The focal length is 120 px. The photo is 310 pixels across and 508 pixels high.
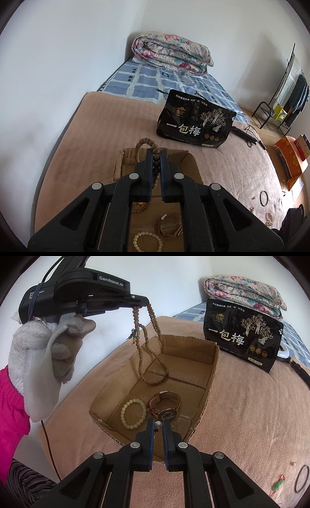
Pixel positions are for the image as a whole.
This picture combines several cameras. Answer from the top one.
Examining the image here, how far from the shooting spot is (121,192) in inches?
2.30

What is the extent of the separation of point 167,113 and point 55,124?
32.3 cm

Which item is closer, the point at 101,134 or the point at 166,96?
the point at 101,134

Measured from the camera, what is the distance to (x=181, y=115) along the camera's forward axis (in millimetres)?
330

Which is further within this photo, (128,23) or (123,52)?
(123,52)

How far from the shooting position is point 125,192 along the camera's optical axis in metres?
0.059

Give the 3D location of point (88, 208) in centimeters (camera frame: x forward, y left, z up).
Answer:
(4.4, 3.6, -4.6)

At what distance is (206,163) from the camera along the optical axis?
1.093ft

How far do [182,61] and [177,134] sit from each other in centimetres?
83.4

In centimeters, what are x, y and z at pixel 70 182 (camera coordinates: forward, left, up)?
(19.3, 19.1, -13.6)

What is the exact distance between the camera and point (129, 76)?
702mm

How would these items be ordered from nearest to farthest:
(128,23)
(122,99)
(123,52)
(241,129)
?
(122,99) → (241,129) → (128,23) → (123,52)

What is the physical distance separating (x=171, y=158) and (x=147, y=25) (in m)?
1.442

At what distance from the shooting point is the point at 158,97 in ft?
1.836

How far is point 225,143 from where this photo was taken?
0.420 meters

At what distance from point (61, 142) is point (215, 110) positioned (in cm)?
44.9

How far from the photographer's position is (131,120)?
0.390 m
